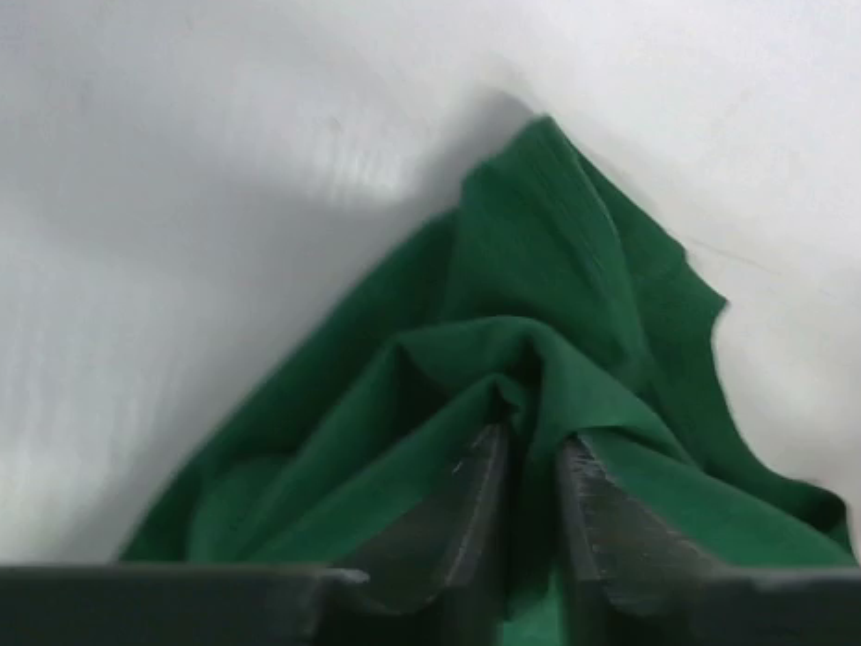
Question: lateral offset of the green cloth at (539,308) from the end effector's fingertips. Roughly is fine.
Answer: 2 mm to the right.

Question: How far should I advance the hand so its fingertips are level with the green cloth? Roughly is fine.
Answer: 37 mm.

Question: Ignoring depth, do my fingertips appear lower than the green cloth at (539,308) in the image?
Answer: Yes.

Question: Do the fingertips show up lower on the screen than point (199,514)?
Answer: No.

